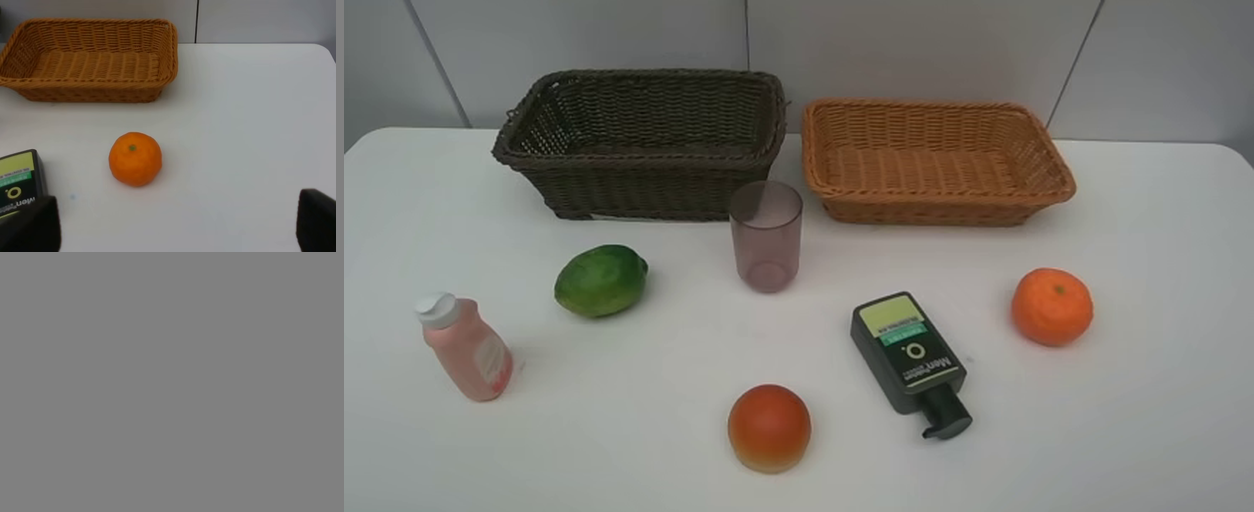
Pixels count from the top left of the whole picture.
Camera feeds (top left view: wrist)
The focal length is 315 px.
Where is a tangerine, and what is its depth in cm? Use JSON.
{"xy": [135, 159], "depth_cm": 40.2}
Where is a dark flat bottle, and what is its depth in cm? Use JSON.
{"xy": [18, 181], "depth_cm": 40.4}
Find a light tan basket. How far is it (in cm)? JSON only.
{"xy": [90, 89], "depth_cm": 50.9}
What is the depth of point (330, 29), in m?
0.67
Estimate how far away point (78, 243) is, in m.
0.38
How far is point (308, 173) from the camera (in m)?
0.45
